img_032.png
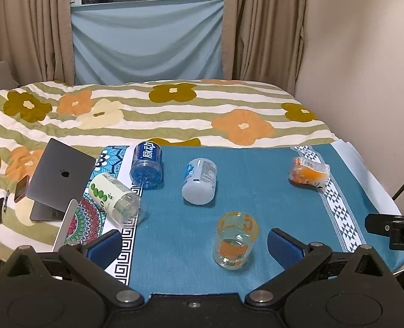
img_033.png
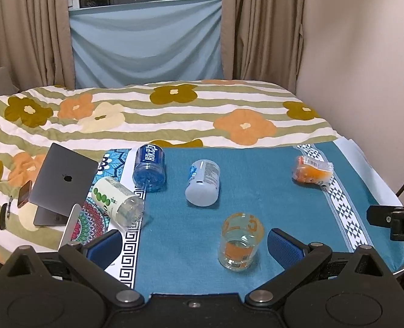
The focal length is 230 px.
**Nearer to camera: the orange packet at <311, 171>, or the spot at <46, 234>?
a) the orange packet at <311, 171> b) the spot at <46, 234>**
a

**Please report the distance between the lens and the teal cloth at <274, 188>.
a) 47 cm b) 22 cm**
a

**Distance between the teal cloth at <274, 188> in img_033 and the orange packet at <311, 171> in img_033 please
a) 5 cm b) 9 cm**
b

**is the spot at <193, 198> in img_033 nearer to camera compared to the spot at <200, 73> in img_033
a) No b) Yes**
b

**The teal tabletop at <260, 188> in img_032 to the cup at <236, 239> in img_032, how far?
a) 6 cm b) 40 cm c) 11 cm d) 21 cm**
d

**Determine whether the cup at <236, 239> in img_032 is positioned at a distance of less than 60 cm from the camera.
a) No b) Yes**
b

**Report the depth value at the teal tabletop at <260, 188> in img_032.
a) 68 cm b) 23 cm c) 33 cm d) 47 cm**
d

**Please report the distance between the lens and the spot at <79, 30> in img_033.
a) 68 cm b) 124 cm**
b

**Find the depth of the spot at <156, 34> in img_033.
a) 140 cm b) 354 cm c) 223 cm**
a

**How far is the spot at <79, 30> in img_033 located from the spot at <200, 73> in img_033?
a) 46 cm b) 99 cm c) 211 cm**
b

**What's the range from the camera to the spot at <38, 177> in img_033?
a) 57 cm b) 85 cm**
a

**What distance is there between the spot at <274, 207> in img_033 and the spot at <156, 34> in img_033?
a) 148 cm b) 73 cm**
a

